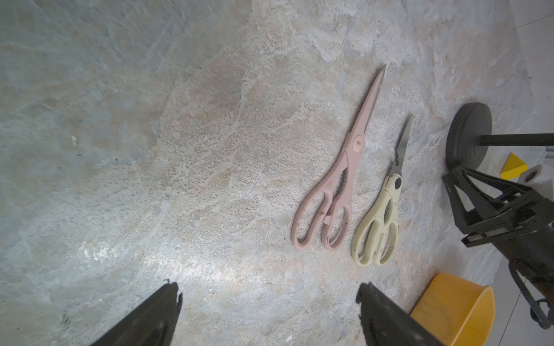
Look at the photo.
Compared with the fingertips, the scissors at (355, 142) sits off to the side by 9.1 centimeters to the right.
The vertical component of the scissors at (355, 142)'s offset from the gripper axis, in the wrist image, is 3.0 centimeters up.
In the pointing direction, the distance still to close between the jaws and the scissors at (355, 142) is 14.0 centimeters.
